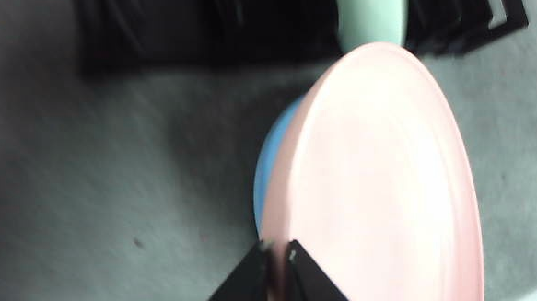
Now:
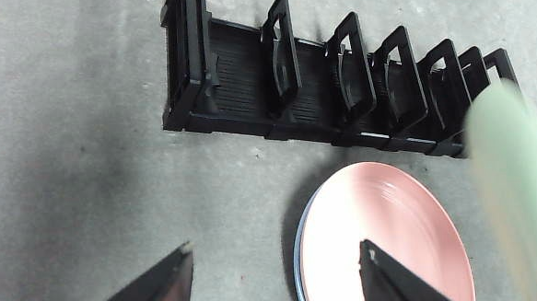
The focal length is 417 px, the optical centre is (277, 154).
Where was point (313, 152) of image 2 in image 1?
[272, 78]
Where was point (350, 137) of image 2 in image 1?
[312, 54]
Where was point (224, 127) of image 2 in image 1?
[156, 65]
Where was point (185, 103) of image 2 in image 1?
[92, 48]
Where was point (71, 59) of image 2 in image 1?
out of view
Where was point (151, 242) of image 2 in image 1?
[87, 219]
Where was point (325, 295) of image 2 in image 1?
hidden
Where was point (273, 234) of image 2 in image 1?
[232, 183]
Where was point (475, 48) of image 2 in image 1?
out of view
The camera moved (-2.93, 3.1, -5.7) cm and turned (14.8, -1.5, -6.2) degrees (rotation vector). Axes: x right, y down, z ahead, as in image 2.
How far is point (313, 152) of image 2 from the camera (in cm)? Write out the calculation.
Same point in image 1: (272, 78)
Lens distortion: small
Without the rotation = (272, 78) rotated by (-14.8, 1.5, 6.2) degrees = (285, 187)
Shift in y = 187 − 152 = 35 px
Pixels from centre = 187 − 154 = 33 px
Depth = (focal length × move down − pixels from centre × move ahead) ÷ shift = (417 × 3.1 − 33 × (-5.7)) ÷ 35 = (1292.7 − (-188.1)) ÷ 35 = 1480.8 ÷ 35 = 42.3 cm
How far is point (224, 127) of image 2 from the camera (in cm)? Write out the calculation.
Same point in image 1: (156, 65)
Lens distortion: small
Without the rotation = (156, 65) rotated by (-14.8, 1.5, 6.2) degrees = (175, 163)
Shift in x = 175 − 224 = -49 px
Pixels from centre = 175 − 277 = -102 px
Depth = (focal length × move right − pixels from centre × move ahead) ÷ shift = (417 × (-2.93) − (-102) × (-5.7)) ÷ (-49) = (-1221.81 − 581.4) ÷ (-49) = -1803.21 ÷ (-49) = 36.8 cm
